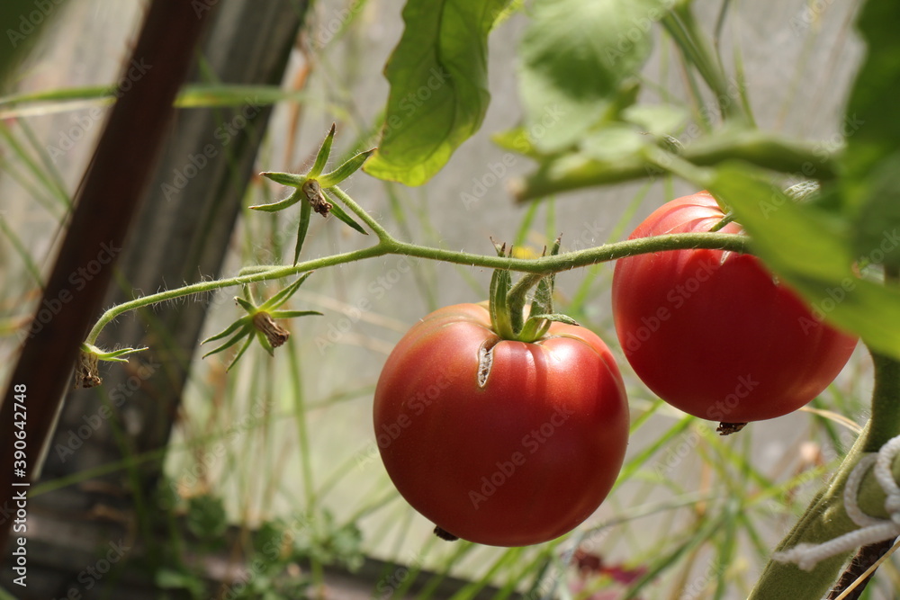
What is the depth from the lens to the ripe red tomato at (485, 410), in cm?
59.8
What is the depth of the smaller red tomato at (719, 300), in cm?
59.0
